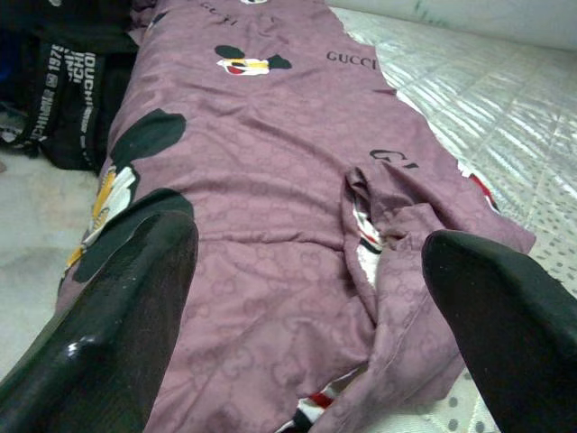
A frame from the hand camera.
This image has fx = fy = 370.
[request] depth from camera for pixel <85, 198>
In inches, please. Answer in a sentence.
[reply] Pixel <85, 198> sits 35.3 inches from the camera.
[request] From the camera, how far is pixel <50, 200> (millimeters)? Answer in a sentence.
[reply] In camera coordinates, pixel <50, 200> has a depth of 865 millimeters.
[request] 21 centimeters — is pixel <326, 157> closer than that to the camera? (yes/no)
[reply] No
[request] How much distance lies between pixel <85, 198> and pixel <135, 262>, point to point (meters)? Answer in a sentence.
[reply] Taking depth into account, pixel <85, 198> and pixel <135, 262> are 0.957 meters apart.
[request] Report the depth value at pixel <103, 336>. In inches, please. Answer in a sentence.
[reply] The z-distance from the camera to pixel <103, 336> is 2.2 inches.
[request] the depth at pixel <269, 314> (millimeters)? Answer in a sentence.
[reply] Measured from the camera, pixel <269, 314> is 202 millimeters away.
